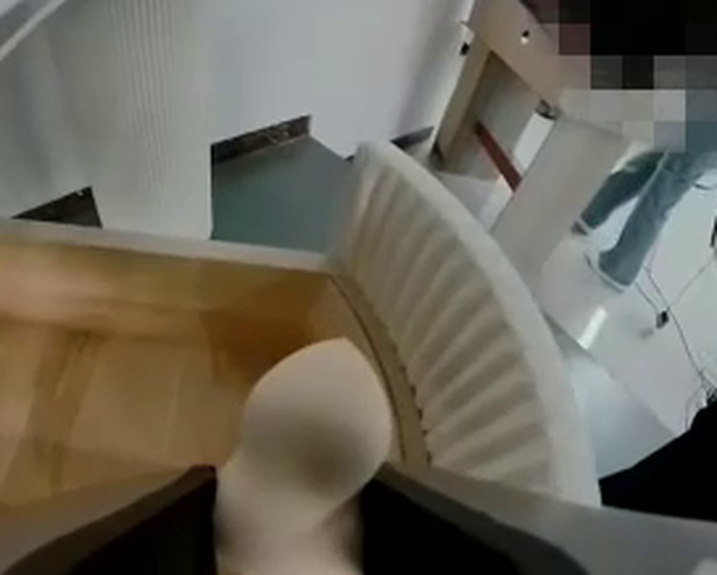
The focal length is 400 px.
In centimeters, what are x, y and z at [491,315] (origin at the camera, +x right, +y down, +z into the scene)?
(4.4, 0.9, 13.2)

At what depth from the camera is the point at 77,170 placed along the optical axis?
909 mm

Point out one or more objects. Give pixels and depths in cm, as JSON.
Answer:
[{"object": "pale rounded knob", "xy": [309, 457], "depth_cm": 8.7}]

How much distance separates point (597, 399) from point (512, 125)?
1308mm

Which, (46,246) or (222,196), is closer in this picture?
(46,246)

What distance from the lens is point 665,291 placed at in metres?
2.141

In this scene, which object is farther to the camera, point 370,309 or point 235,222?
point 235,222

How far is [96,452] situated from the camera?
19.6 centimetres

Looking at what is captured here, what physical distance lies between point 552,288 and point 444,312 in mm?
1971

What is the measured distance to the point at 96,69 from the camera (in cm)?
51.0

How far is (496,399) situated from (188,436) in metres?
0.180

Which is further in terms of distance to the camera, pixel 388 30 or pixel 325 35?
pixel 388 30

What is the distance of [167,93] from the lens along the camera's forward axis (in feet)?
2.014

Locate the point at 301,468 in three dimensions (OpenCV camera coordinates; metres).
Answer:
(-0.012, 0.042, 0.088)

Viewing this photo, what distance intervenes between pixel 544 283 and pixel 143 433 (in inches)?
78.07

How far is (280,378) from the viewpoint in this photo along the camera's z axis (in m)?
0.092

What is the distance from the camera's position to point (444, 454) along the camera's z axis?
14.7 centimetres

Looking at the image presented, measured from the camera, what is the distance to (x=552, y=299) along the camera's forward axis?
6.095ft
